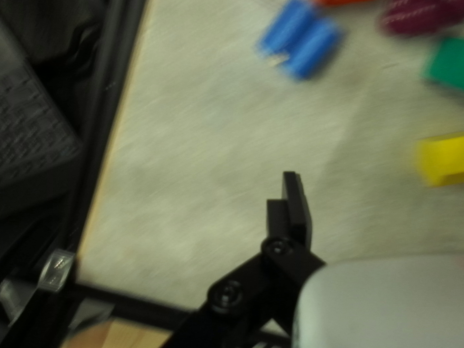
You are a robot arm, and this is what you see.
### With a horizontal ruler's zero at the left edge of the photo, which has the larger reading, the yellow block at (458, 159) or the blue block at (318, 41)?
The yellow block.

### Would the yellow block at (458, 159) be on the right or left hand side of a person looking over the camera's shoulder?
Right.

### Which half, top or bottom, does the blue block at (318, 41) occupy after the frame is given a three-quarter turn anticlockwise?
Bottom.

